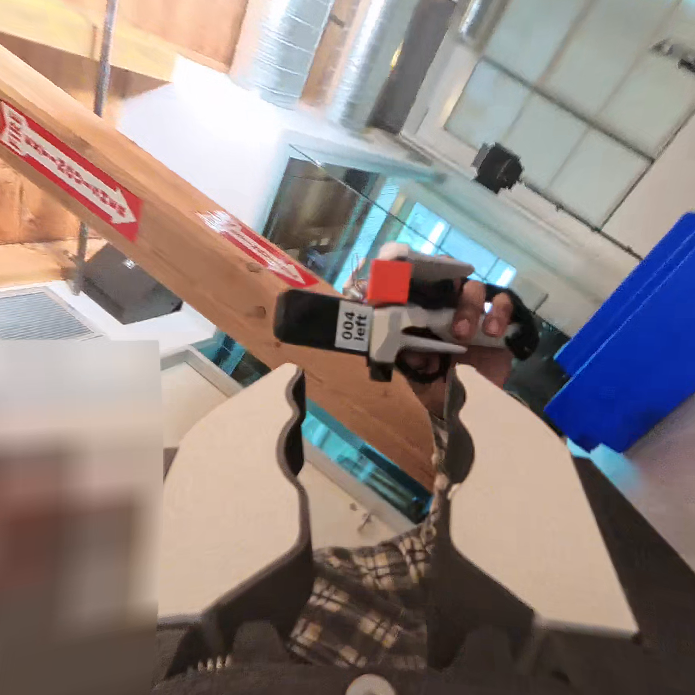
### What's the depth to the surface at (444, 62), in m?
4.820

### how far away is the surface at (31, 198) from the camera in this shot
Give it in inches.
108.2

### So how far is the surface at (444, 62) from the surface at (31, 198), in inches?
158.4

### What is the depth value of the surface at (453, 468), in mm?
103

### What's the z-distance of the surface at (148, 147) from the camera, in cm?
277.1

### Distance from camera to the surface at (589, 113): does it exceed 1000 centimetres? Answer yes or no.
No

